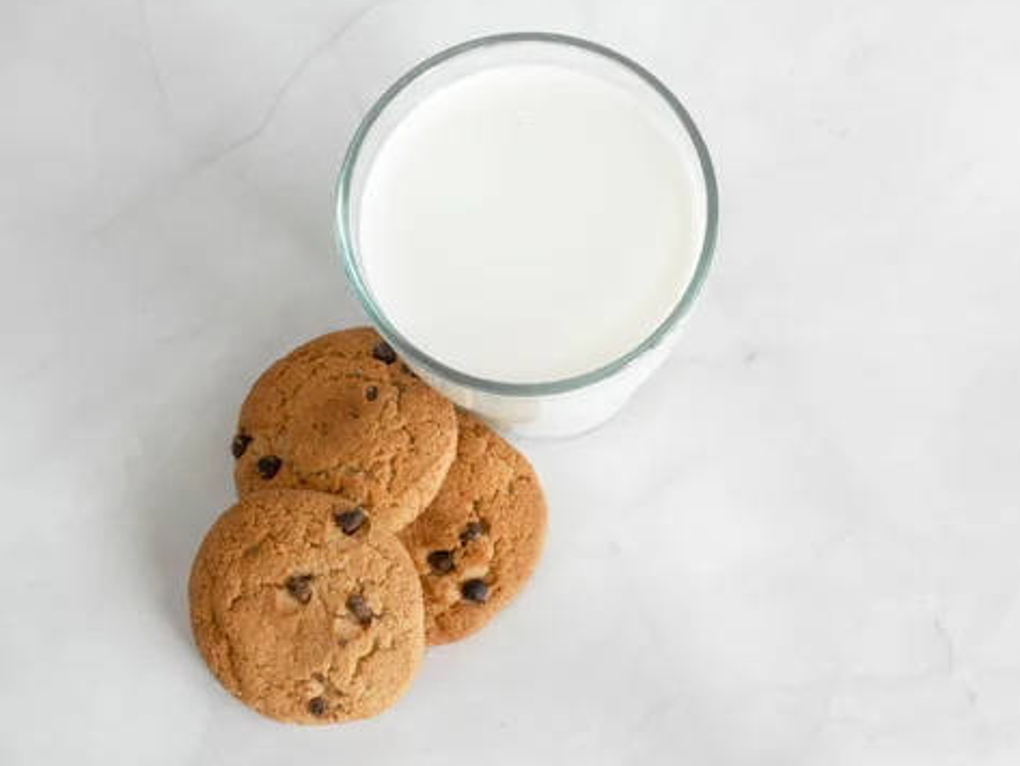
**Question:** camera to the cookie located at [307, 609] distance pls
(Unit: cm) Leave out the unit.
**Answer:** 49.0

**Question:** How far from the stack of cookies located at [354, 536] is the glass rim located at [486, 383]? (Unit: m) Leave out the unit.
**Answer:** 0.052

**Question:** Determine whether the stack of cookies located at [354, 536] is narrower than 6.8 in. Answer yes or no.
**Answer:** yes

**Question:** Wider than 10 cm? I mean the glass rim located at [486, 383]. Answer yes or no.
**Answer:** no

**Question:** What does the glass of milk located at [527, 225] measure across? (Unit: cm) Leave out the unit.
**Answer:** 8.5

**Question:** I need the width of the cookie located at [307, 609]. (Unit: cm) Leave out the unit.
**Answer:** 5.8

